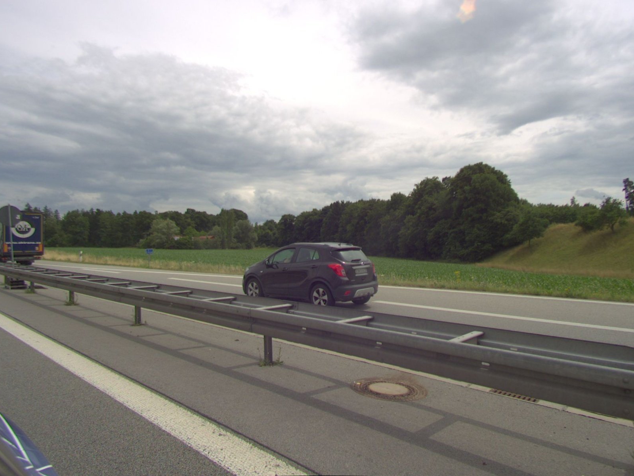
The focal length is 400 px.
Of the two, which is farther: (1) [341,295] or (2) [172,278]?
(2) [172,278]

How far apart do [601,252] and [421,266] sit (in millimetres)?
74982

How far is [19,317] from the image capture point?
8.23m

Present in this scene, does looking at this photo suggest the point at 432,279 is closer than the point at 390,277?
No

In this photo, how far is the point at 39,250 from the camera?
29.3 meters

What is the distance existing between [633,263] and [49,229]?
7196cm

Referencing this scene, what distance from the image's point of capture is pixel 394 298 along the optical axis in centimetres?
818

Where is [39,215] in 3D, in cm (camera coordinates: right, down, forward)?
(-2023, -155, 2930)

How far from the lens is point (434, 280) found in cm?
915

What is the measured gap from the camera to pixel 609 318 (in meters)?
8.34

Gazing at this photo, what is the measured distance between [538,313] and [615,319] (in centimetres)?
143

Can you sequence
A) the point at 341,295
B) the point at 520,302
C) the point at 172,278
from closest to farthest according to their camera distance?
the point at 341,295
the point at 520,302
the point at 172,278

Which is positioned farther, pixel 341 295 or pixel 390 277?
pixel 341 295

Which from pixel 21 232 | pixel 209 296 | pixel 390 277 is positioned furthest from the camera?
pixel 21 232

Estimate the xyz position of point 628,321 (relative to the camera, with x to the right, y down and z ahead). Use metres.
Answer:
(6.49, 1.67, 8.07)

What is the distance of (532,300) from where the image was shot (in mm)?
10964

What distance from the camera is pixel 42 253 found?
96.8ft

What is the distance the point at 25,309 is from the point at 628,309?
1437 cm

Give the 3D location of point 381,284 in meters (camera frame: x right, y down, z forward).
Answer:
(1.37, 0.94, 8.32)

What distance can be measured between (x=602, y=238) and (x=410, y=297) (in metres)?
81.7

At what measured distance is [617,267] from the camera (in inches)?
2287

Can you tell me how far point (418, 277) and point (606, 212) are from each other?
82.5 metres

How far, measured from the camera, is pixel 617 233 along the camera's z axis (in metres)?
71.1
